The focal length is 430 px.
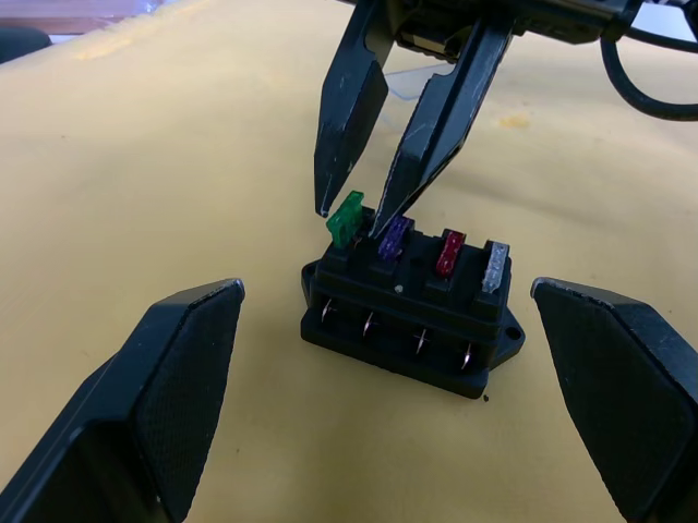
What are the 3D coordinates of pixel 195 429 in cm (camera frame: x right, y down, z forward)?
(-2.7, 3.0, 7.4)

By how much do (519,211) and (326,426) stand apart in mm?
142

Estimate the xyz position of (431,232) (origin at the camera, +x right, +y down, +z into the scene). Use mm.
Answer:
(36, -13, 195)

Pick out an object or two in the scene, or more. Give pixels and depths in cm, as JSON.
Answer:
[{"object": "green fuse", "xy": [346, 218], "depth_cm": 13.8}]

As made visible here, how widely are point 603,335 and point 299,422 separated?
0.293ft

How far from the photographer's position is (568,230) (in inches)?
7.93

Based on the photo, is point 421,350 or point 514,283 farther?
point 514,283

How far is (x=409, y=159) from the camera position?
0.431 ft

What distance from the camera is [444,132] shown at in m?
0.13

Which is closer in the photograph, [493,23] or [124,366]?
[124,366]

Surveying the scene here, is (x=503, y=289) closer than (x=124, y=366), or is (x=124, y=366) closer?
(x=124, y=366)

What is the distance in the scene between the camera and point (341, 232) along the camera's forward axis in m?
0.14

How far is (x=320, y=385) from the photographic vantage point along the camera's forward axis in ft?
0.46

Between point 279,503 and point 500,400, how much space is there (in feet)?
0.25

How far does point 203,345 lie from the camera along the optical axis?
0.08 m

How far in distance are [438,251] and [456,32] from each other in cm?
7.1

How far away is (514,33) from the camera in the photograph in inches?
5.02

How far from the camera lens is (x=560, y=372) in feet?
0.30
